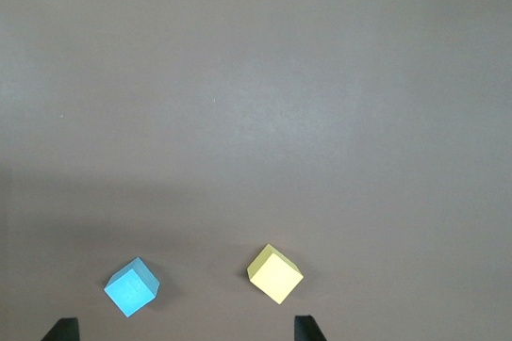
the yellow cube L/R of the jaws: right
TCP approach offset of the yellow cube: 0.397 meters
